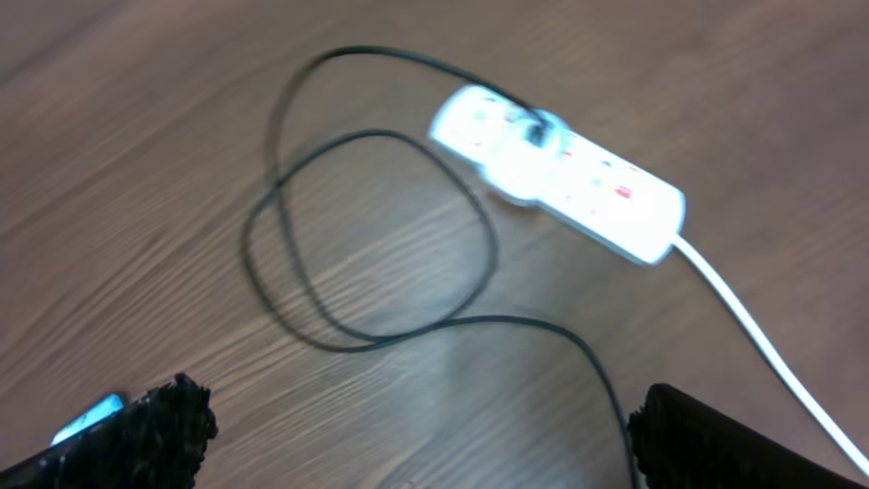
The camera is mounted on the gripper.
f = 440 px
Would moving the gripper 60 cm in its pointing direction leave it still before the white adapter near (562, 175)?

nope

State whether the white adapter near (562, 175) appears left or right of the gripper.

right

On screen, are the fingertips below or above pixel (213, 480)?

above

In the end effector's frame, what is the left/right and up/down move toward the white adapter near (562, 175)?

10.3 cm right; 2.6 cm down

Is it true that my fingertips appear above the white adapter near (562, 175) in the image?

nope

